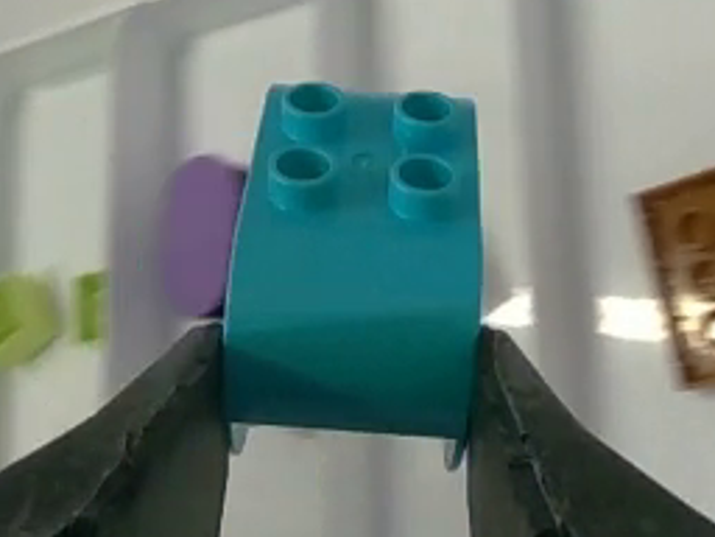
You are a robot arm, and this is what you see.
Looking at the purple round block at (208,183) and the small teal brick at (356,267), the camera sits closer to the small teal brick.
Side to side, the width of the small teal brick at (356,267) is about 3.3 cm.
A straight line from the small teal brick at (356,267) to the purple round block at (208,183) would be 28.8 cm long.
